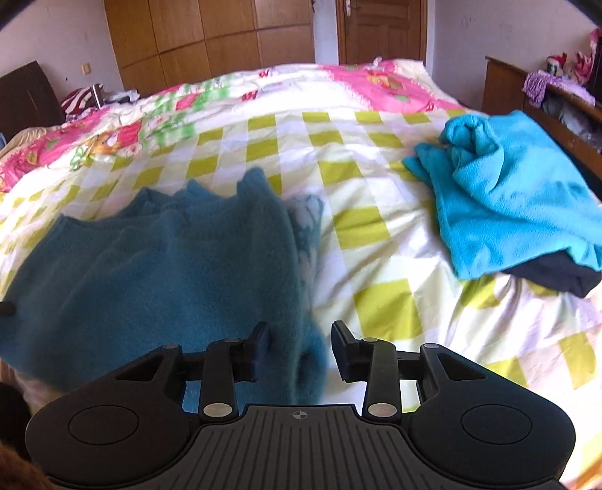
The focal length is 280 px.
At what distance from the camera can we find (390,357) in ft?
0.275

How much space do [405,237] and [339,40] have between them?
2.702 metres

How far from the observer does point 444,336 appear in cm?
19.7

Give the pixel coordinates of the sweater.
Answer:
(307,222)

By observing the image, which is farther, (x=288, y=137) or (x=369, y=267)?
(x=288, y=137)

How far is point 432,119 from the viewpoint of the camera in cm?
51.0

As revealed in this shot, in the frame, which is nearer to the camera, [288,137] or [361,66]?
[288,137]

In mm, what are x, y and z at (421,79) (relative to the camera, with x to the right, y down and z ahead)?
(465, -698, 843)

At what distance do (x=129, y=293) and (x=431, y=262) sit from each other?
0.916 ft

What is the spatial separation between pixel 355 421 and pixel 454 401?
0.083 ft

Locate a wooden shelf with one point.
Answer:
(545, 101)

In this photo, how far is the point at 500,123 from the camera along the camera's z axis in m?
0.281

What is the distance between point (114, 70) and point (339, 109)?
2344mm

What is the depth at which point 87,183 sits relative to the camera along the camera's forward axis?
1.524ft

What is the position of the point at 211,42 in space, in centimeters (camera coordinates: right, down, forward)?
(-68.5, -168.0, 159.9)

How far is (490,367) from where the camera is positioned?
181 mm

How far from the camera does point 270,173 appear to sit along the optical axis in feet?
1.304

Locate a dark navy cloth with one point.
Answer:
(560, 274)

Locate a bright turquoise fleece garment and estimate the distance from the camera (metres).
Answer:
[511,192], 0.195 metres

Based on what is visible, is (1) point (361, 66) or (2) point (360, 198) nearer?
(2) point (360, 198)

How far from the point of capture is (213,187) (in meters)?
0.398
